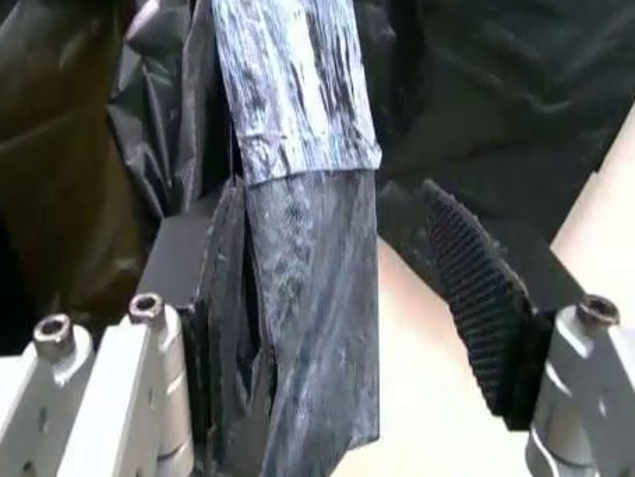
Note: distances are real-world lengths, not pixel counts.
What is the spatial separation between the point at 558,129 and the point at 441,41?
0.094 metres

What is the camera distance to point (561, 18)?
0.986ft

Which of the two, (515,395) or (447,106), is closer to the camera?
(515,395)

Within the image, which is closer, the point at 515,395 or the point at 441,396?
the point at 515,395

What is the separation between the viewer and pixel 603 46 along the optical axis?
0.959 ft

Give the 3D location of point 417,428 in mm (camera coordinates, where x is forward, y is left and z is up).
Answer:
(404, -85, -122)

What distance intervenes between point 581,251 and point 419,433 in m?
0.168

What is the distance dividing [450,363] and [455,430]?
0.138 feet

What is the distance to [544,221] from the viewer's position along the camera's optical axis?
314mm

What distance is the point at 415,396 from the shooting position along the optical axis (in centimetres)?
40.3

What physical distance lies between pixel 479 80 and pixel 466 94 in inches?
0.43

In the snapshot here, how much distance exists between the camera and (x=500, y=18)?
0.318 m

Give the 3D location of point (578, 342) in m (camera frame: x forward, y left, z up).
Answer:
(0.083, -0.045, -0.013)

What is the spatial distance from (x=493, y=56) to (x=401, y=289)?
15.7 cm

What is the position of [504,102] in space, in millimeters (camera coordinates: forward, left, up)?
(323, -129, 71)

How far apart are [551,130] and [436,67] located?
3.42 inches

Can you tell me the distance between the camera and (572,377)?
8.3 cm

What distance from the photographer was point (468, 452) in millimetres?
387

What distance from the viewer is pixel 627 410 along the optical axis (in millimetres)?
72

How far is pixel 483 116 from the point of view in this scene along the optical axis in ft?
1.087
